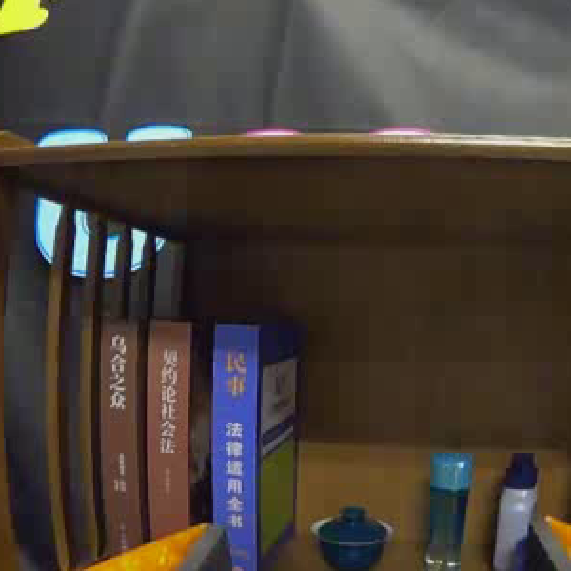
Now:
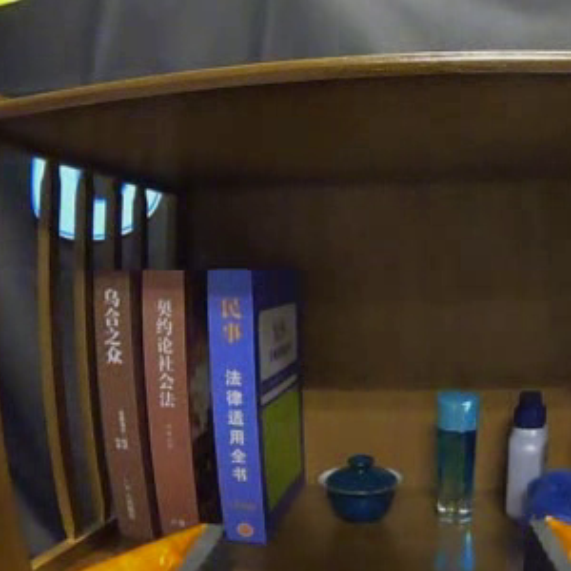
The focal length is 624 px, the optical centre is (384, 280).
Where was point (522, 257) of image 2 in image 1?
[521, 321]
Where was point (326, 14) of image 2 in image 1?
[339, 66]
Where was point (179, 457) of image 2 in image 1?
[176, 502]
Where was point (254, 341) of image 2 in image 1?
[256, 395]
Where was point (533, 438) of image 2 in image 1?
[524, 498]
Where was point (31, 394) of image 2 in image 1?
[22, 424]
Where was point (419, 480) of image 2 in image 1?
[409, 534]
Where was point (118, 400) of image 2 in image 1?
[119, 444]
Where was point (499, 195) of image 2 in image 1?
[502, 259]
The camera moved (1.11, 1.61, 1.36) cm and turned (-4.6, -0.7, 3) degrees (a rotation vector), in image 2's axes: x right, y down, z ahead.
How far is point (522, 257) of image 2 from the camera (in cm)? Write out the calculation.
Match in image 1: (521, 321)
Lens distortion: too large to triangulate
Estimated depth ≈ 62.2 cm
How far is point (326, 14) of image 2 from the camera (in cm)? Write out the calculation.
Match in image 1: (339, 66)
Lens distortion: too large to triangulate
Estimated depth ≈ 103.2 cm
